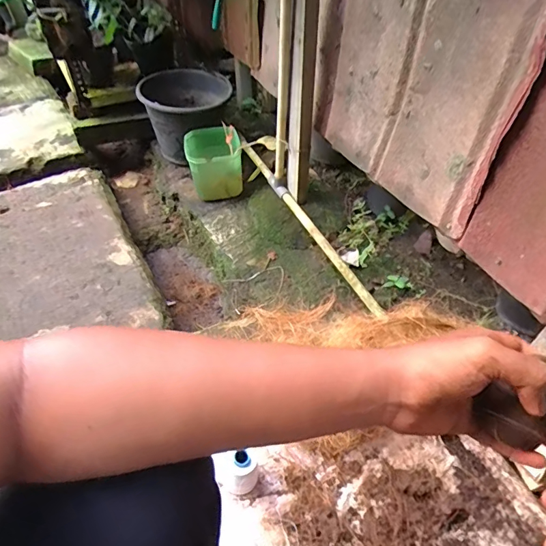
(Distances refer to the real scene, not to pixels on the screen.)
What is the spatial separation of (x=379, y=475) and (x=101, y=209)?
97.3 cm

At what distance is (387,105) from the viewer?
0.790 meters

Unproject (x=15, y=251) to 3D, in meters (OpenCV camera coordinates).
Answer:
(-0.667, -0.056, 1.100)

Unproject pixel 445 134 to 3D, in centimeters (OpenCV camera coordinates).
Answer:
(28.3, -22.7, 69.7)

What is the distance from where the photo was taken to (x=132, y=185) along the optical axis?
55.91 inches

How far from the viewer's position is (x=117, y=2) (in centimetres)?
126.0

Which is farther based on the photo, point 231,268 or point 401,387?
point 231,268

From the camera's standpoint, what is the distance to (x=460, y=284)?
1.002 m

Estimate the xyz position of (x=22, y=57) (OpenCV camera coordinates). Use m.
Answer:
(-1.105, -0.951, 1.878)

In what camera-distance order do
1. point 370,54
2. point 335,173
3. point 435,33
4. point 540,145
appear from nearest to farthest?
point 540,145, point 435,33, point 370,54, point 335,173

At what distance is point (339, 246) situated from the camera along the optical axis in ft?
3.422

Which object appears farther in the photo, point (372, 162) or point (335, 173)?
point (335, 173)

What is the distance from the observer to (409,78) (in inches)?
28.46

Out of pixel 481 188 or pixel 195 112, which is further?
pixel 195 112

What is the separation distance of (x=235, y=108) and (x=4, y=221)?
73.3 centimetres

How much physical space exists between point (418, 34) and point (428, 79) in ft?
0.230

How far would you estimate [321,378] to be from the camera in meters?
0.287

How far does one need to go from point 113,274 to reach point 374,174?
64.3 centimetres

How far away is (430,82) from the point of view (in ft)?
2.273

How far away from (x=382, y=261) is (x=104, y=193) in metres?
0.821

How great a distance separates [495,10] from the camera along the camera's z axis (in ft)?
1.816

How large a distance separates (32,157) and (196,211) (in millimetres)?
632

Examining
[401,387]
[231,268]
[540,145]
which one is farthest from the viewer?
[231,268]
